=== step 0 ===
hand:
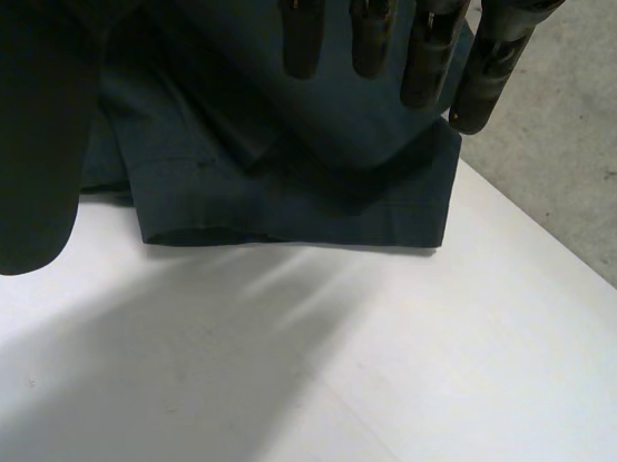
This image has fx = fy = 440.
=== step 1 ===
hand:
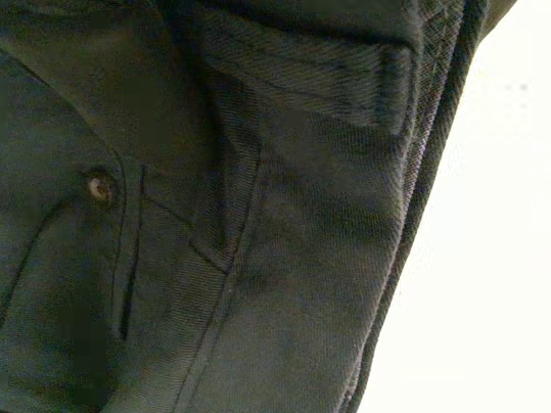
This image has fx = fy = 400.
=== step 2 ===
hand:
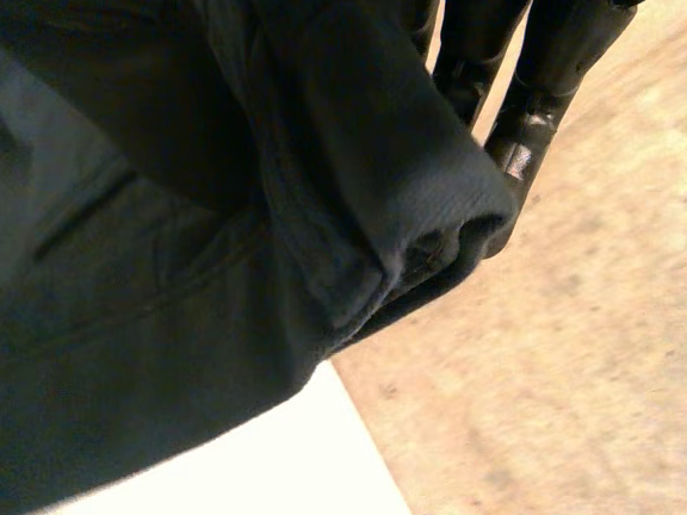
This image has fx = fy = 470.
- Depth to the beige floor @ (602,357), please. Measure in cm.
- Its depth is about 65.0 centimetres.
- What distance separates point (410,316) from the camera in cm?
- 76.7 centimetres from the camera.
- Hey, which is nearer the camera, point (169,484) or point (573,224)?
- Point (169,484) is the nearer one.
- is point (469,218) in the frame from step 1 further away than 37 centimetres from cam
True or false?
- True
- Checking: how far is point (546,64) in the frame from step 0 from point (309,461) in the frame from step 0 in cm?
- roughly 61.1 centimetres
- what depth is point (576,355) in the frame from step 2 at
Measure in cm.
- The depth is 66.3 centimetres.
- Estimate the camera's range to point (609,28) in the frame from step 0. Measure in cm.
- Maybe 55.2 centimetres.
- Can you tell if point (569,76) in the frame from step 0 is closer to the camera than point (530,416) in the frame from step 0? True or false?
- False
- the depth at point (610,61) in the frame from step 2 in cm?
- 65.6 centimetres or so.
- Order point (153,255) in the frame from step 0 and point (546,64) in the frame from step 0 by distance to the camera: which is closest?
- Point (153,255) in the frame from step 0, I think.
